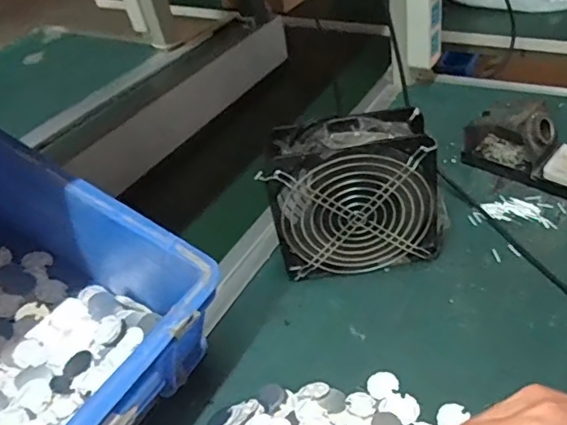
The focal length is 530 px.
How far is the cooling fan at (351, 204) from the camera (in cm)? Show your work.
Edges: (255, 179), (436, 152)
Real size ≈ 17.3 cm
Apparent size = √((436 − 255)² + (179 − 152)²) = 183 px
Depth = focal length × real size ÷ apparent size = 530 × 17.3 ÷ 183 = 50.1 cm
